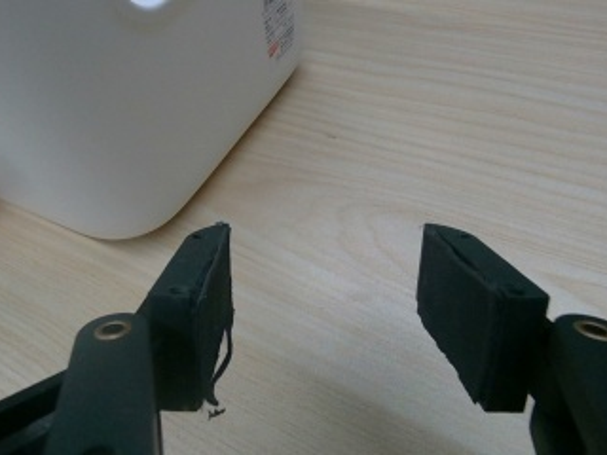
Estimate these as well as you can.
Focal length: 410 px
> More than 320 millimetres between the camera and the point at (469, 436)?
No.
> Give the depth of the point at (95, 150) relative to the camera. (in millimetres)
Depth: 136 millimetres.
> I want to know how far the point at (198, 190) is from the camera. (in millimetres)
The depth is 197 millimetres.
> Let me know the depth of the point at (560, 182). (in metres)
Roughly 0.180 metres.
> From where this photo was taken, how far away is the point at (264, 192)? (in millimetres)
That's 192 millimetres.
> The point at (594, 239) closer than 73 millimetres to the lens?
No.
